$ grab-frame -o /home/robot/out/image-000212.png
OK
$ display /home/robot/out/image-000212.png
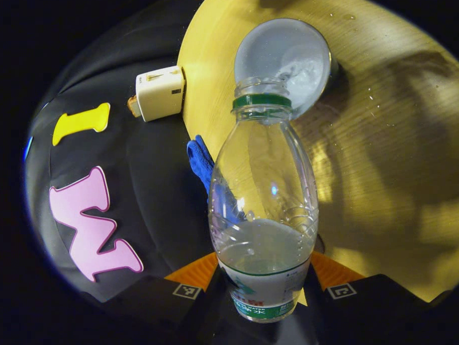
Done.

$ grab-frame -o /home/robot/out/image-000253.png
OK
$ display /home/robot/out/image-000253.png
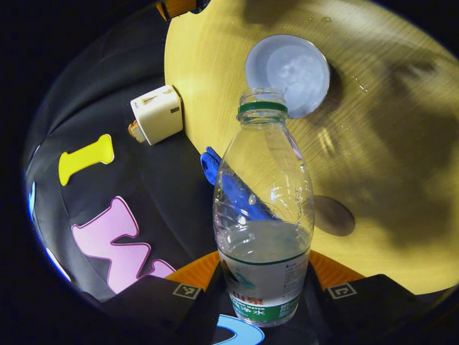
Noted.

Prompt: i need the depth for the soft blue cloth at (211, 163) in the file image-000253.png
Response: around 44.0 centimetres

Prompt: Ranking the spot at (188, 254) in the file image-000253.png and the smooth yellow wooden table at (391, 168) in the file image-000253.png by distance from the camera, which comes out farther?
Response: the spot at (188, 254) in the file image-000253.png

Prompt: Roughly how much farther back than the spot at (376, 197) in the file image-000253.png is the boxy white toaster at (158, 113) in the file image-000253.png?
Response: around 30.5 centimetres

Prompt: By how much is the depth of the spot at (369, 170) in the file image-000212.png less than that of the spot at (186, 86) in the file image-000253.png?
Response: 27.3 centimetres

